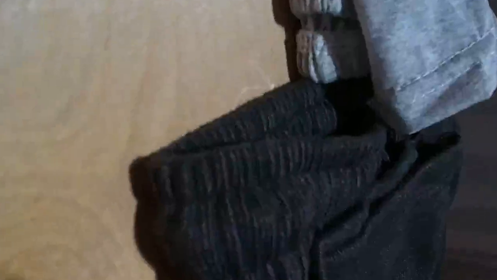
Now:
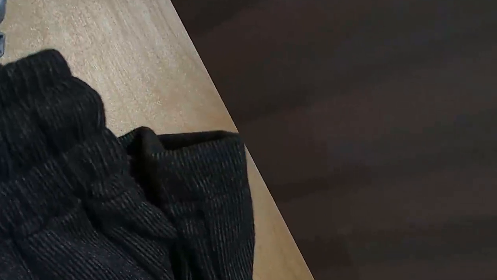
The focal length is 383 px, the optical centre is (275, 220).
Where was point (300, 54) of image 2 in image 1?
out of view
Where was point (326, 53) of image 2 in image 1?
out of view
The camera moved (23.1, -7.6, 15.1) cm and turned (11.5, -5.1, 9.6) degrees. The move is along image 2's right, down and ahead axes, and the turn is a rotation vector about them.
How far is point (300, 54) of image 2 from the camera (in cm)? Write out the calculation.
Same point in image 1: out of view, so can't triangulate
Depth ≈ 74.8 cm
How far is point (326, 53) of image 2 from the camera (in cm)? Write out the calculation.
Same point in image 1: out of view, so can't triangulate
Depth ≈ 72.7 cm
